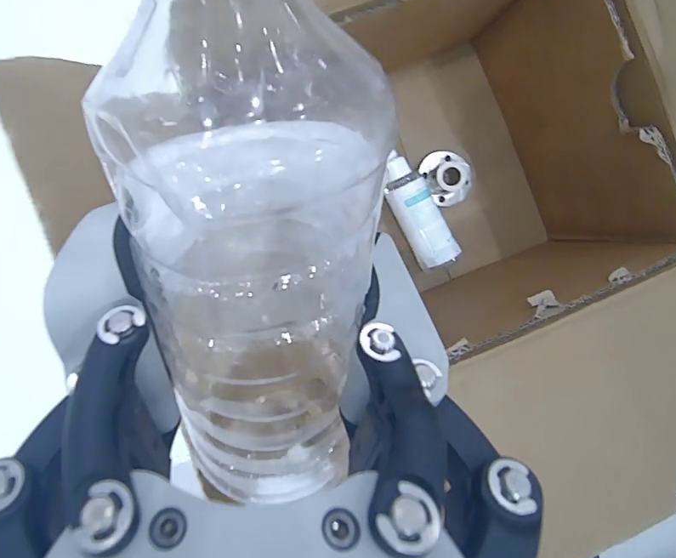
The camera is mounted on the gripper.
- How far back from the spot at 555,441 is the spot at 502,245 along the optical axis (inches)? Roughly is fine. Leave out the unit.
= 7
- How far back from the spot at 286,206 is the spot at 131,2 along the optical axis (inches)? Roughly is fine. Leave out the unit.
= 11
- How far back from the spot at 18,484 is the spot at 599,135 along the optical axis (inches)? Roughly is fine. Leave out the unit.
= 11
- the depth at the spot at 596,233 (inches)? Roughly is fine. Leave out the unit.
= 16
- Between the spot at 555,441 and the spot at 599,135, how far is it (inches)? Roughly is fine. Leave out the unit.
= 9
